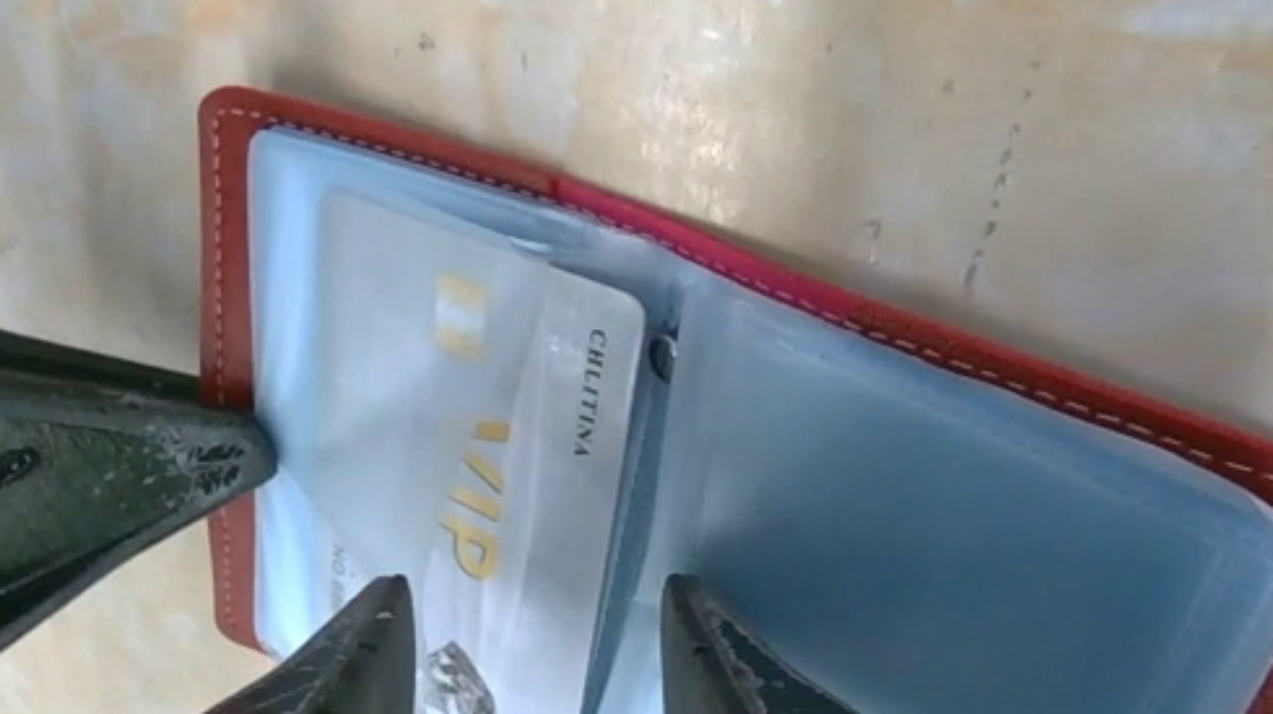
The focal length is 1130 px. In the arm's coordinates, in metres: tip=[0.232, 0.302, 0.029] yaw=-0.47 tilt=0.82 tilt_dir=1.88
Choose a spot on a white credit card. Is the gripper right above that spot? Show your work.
White credit card: at (497, 432)
Going straight down, the gripper lands at: (569, 579)
Error right in the picture ≈ -0.012 m
Error up in the picture ≈ 0.019 m
Picture right, in the arm's axes = (cos(yaw), sin(yaw)) = (cos(-0.47), sin(-0.47)) = (0.892, -0.453)
Picture up, in the arm's axes = (-sin(yaw), cos(yaw)) = (0.453, 0.892)
Move = error right * picture right + error up * picture up = -0.012 * (0.892, -0.453) + 0.019 * (0.453, 0.892) = (-0.002, 0.022) m
Target = tip + move = (0.232, 0.302) + (-0.002, 0.022) = (0.230, 0.324) m
Distance to move = sqrt((-0.002)^2 + 0.022^2) = 0.022 m
Lined up (within 0.02 m)? 0.022 >= 0.02, so no
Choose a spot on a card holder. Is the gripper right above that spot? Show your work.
Card holder: at (902, 484)
Going straight down, the gripper lands at: (569, 579)
Error right in the picture ≈ 0.043 m
Error up in the picture ≈ 0.023 m
Picture right, in the arm's axes = (cos(yaw), sin(yaw)) = (cos(-0.47), sin(-0.47)) = (0.892, -0.453)
Picture up, in the arm's axes = (-sin(yaw), cos(yaw)) = (0.453, 0.892)
Move = error right * picture right + error up * picture up = 0.043 * (0.892, -0.453) + 0.023 * (0.453, 0.892) = (0.049, 0.001) m
Target = tip + move = (0.232, 0.302) + (0.049, 0.001) = (0.281, 0.303) m
Distance to move = sqrt(0.049^2 + 0.001^2) = 0.049 m
Lined up (within 0.02 m)? 0.049 >= 0.02, so no
